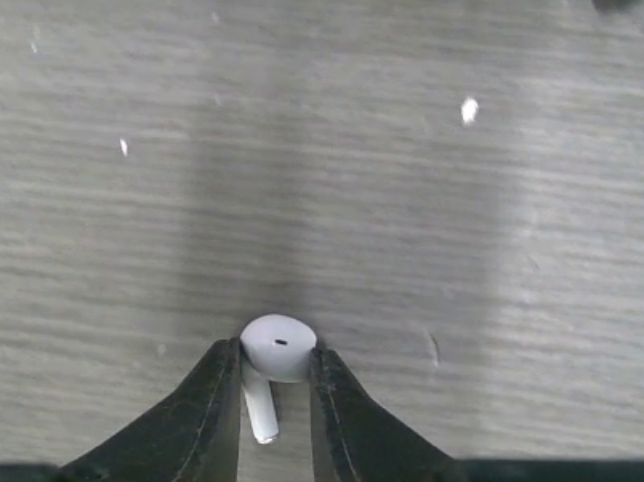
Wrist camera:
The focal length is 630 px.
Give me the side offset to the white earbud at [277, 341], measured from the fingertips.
Right by 0.1 cm.

